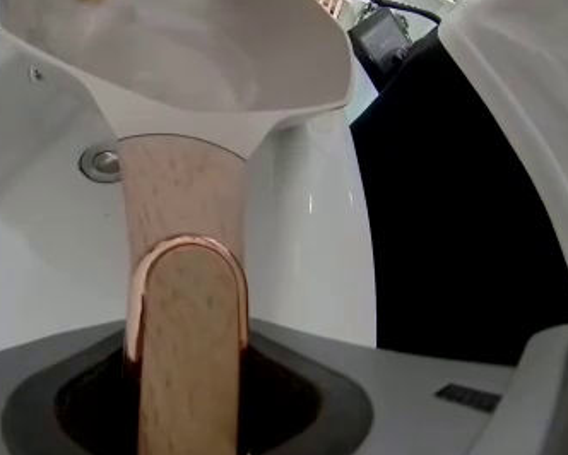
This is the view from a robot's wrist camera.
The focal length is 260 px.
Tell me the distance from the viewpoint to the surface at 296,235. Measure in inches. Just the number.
6.0

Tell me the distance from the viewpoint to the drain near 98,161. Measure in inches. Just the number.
8.1

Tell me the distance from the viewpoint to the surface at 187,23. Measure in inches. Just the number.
8.7

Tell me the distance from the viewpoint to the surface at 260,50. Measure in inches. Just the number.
9.6

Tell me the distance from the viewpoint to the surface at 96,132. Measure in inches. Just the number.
8.6

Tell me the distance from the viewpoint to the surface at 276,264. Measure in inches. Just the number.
5.5

